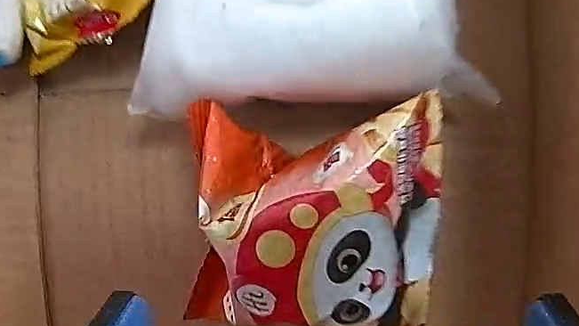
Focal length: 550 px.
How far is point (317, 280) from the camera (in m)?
0.14
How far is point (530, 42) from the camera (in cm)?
17.4
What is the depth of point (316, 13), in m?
0.12
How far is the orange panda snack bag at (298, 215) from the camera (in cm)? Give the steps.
Real size: about 6.3 cm
Edge pixels: (200, 214), (439, 217)
Apparent size = sqrt((439 - 200)^2 + (217 - 214)^2) = 239 px
Depth = focal length * real size / apparent size = 550 * 6.3 / 239 = 14.5 cm
